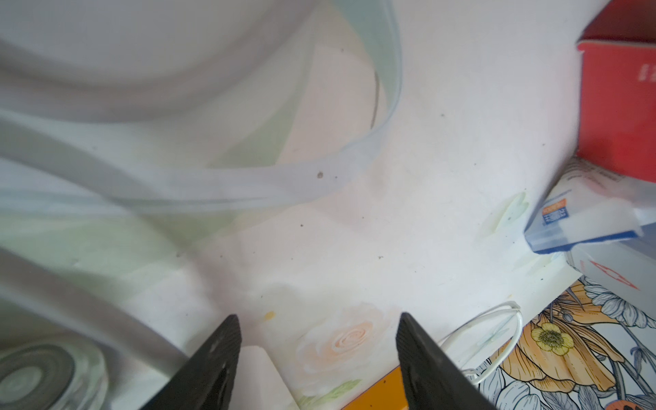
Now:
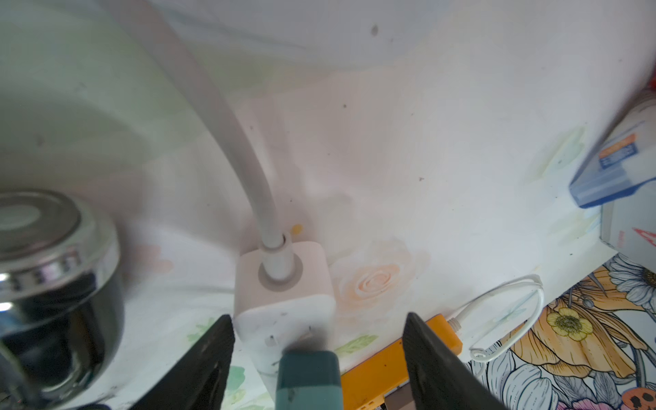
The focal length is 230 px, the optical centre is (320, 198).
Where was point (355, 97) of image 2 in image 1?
[310, 218]
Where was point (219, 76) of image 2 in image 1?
[190, 230]
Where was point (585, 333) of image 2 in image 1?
[567, 347]
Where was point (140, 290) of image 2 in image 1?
[126, 388]
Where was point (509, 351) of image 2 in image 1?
[499, 368]
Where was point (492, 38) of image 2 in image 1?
[423, 156]
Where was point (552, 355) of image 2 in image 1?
[538, 370]
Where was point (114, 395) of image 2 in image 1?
out of view
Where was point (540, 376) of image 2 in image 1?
[529, 393]
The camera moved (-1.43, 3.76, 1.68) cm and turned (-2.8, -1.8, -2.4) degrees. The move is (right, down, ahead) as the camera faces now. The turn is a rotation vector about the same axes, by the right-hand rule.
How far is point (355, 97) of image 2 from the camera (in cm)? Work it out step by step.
Match in image 1: (310, 218)
Lens distortion: small
Corrected for the turn = (310, 218) rotated by (2.8, 1.8, 2.4) degrees = (317, 206)
Shift in y = 206 - 97 = 109 px
Pixels from centre = 206 - 198 = 8 px
Depth = (focal length × move down - pixels from centre × move ahead) / shift = (230 × 3.76 - 8 × 1.68) / 109 = (864.8 - 13.44) / 109 = 851.36 / 109 = 7.8 cm
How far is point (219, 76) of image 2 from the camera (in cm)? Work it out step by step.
Match in image 1: (190, 230)
Lens distortion: small, but non-square pixels can throw off triangulation
Depth by eye ≈ 6.6 cm
